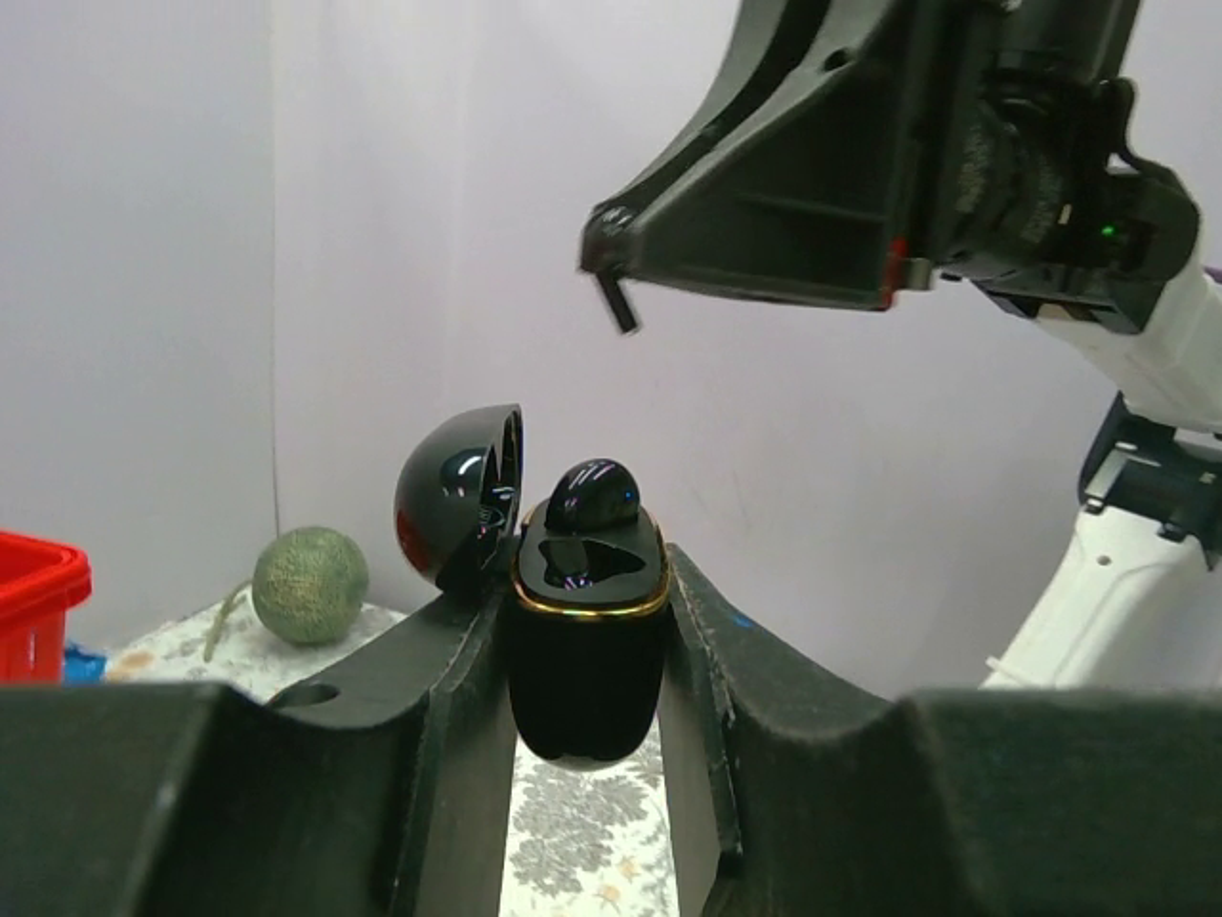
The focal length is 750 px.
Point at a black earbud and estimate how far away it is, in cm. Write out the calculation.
Pixel: (596, 497)
Endpoints: (550, 496), (638, 496)
Apparent span = 638 - 550 = 88 px
Physical span: about 1.6 cm
Distance = focal length * physical span / apparent span = 750 * 1.6 / 88 = 13.6 cm
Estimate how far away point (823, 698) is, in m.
0.07
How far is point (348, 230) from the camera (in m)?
0.84
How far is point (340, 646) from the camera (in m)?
0.79
